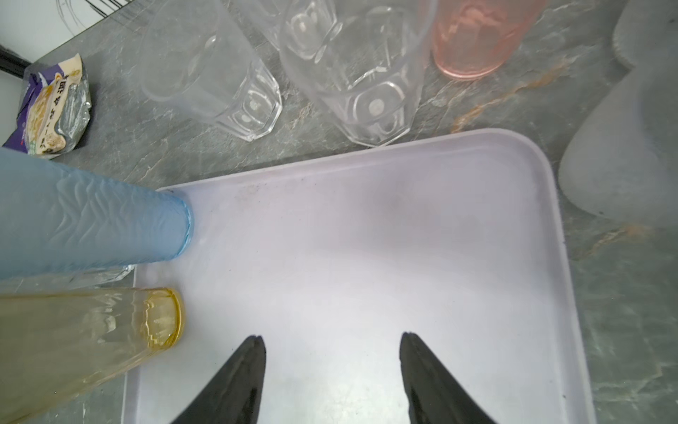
If the camera pans steadily, which direction, left or right, makes the tall ribbed blue tumbler drop out of view soonest?
Right.
If only the left half of the picture were kept, would the tall ribbed blue tumbler be cropped out?
No.
